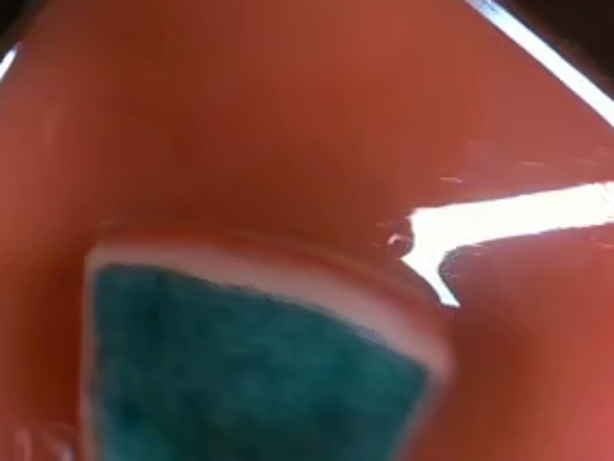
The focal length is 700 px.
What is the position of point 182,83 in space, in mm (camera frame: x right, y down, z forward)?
(-20, -24, 112)

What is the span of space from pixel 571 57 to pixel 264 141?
5.3 cm

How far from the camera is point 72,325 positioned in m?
0.116

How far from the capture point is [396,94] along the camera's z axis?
0.374 ft

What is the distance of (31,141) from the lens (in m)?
0.112

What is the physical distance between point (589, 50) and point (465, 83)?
2.2 cm

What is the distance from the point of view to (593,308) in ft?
0.395

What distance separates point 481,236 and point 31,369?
78mm

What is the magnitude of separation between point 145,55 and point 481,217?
6.1 cm

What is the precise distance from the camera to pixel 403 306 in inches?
4.67

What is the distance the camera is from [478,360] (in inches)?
4.75

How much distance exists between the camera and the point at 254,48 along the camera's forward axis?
11.2 centimetres

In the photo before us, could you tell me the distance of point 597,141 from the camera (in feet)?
0.382

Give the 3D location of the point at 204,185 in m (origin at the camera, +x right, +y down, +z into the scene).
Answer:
(-0.017, -0.008, 0.115)
